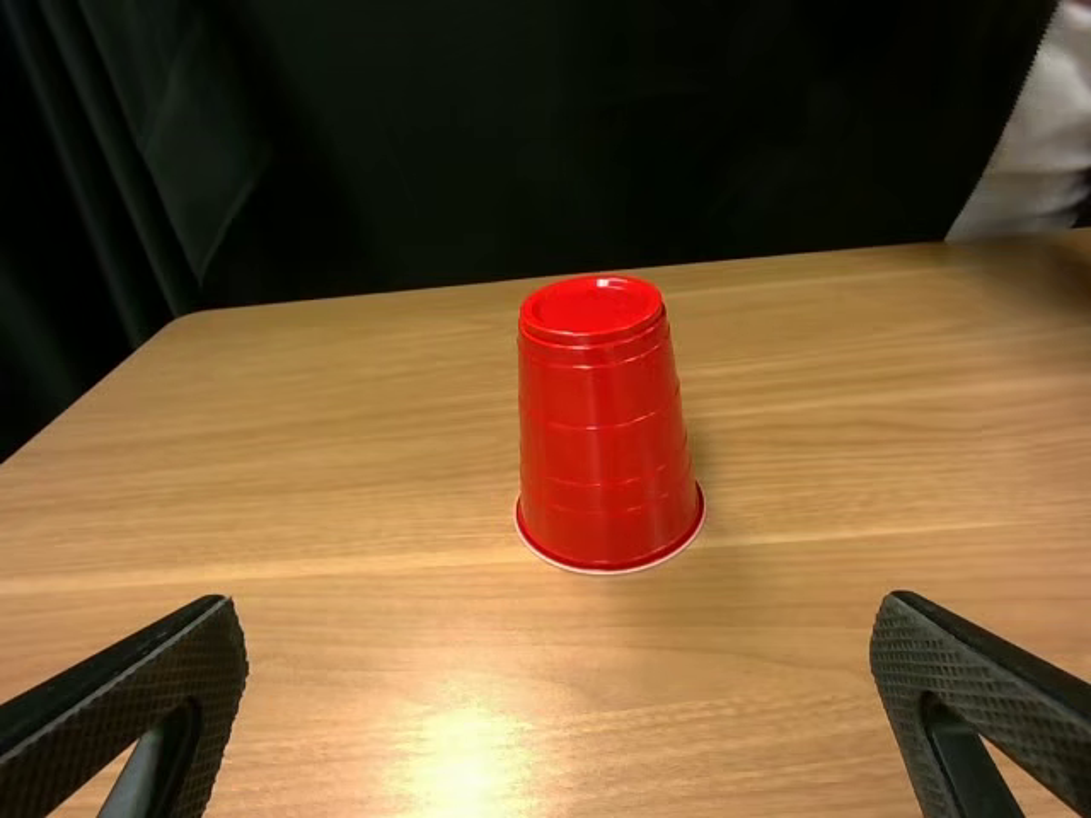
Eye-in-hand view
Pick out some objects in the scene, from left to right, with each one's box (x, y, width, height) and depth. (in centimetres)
1. red plastic cup: [517, 274, 187, 299]; 28.6 cm
2. white cloth: [948, 0, 143, 240]; 58.1 cm

